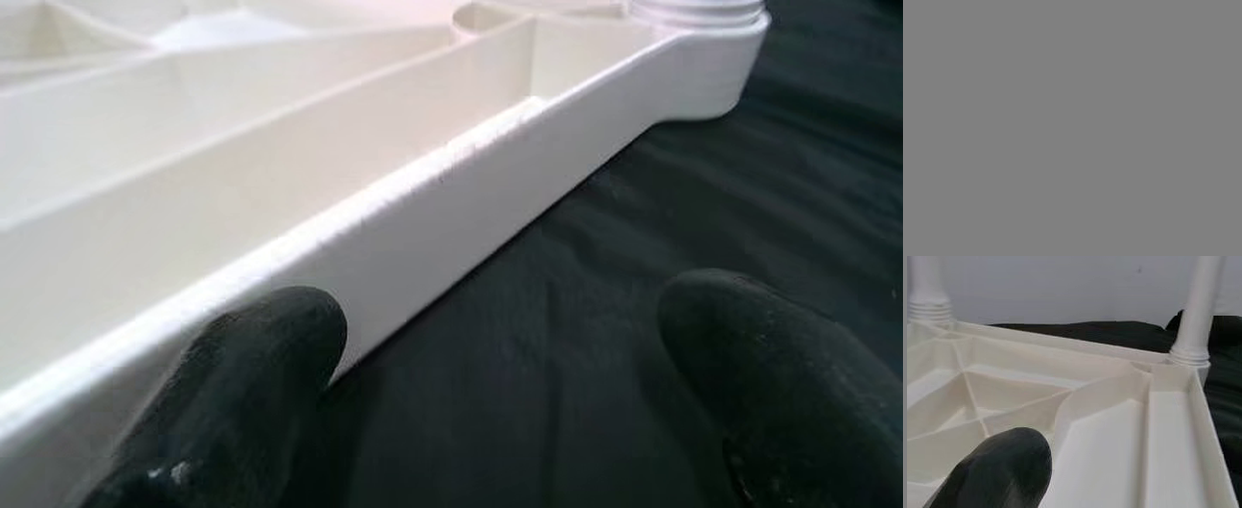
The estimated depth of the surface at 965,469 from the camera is 77 mm.
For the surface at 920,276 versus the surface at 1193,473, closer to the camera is the surface at 1193,473.
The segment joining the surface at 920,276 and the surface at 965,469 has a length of 523 mm.
